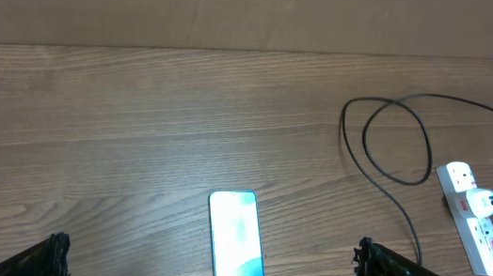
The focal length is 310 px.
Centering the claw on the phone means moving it 3 centimeters to the right and 28 centimeters down.
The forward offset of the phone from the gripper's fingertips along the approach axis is 26 centimeters.
